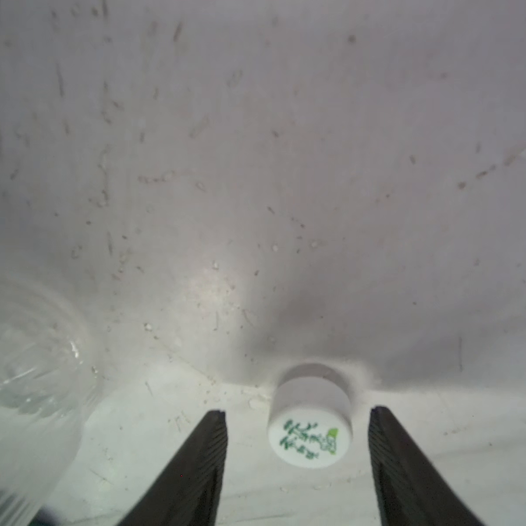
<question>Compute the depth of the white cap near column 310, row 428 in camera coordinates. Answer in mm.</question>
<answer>100 mm</answer>
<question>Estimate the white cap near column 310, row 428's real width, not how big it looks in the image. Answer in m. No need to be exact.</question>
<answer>0.03 m</answer>
